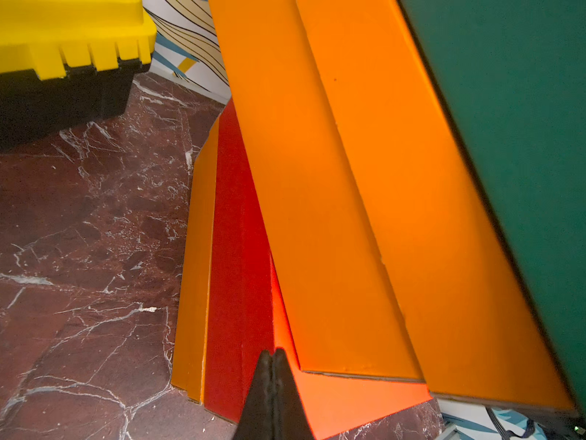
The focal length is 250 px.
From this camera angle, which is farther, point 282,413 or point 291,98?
point 291,98

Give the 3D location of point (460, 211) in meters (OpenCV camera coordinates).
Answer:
(0.056, -0.003, 0.089)

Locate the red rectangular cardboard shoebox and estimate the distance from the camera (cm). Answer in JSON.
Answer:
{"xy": [239, 266], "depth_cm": 20.4}

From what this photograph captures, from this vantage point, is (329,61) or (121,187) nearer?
(329,61)

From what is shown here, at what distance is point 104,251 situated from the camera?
11.85 inches

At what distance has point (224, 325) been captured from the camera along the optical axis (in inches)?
8.20

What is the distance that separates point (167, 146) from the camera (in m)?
0.410

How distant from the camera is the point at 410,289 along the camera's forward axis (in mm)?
99

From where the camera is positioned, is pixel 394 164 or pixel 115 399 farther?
pixel 115 399

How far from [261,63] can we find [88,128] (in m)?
0.323

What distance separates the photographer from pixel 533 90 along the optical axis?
77mm

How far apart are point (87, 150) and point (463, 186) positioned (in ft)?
1.418

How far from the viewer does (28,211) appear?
0.864ft

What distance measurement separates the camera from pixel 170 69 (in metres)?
0.483

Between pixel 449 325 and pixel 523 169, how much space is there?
0.167 feet

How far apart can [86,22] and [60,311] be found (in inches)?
11.20

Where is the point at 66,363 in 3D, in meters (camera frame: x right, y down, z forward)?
(-0.246, 0.145, 0.245)

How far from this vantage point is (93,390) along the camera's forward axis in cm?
25.3
